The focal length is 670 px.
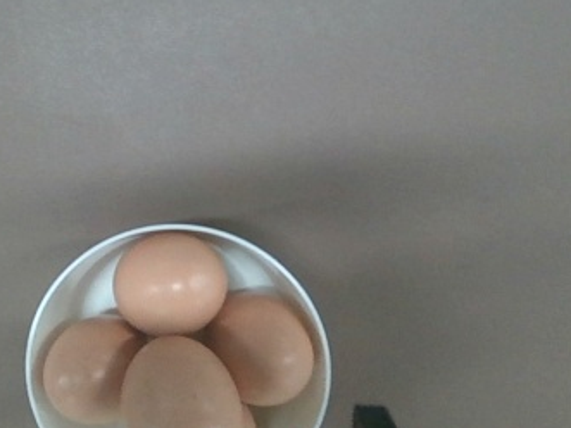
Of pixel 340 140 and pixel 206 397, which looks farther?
pixel 340 140

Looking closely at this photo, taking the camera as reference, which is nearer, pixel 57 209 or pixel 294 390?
pixel 294 390

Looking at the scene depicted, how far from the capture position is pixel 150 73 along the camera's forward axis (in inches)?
11.13

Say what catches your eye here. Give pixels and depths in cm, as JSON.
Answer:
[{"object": "eggs", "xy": [171, 280], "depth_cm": 25.2}, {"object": "bowl", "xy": [50, 425], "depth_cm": 26.1}]

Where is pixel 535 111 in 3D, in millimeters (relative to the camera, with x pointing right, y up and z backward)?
(107, 45, -300)

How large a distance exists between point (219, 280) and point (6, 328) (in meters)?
0.111

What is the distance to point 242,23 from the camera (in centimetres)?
28.3

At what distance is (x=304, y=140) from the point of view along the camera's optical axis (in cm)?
29.3

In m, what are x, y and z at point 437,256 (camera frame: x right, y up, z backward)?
(0.066, -0.018, -0.306)

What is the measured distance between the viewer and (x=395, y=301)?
0.307 m

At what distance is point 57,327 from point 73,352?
0.019m

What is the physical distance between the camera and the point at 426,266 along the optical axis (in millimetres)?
306

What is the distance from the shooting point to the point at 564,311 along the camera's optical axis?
1.031ft

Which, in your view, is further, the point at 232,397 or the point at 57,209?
the point at 57,209

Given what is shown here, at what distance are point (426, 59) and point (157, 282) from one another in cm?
14.8

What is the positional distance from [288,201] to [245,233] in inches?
0.94

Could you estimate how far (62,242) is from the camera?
11.45 inches

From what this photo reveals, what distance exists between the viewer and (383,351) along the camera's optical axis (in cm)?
31.0
